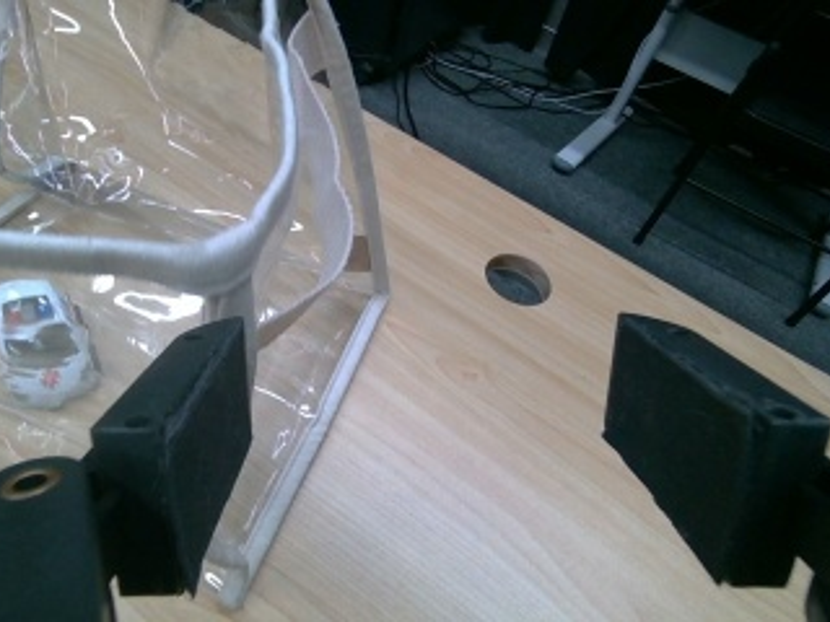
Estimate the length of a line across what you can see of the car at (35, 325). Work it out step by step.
Real size ≈ 6.4 cm
Endpoints: (21, 281), (61, 402)
Size in the image = √((61 − 21)² + (402 − 281)²) = 127 px
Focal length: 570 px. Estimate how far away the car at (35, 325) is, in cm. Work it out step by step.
Depth = focal length × real size / size in the image = 570 × 6.4 / 127 = 28.7 cm
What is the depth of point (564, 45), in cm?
184.7
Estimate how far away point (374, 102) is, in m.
1.642
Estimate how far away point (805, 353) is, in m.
1.316
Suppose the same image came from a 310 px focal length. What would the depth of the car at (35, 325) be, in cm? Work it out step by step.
Depth = focal length × real size / size in the image = 310 × 6.4 / 127 = 15.6 cm
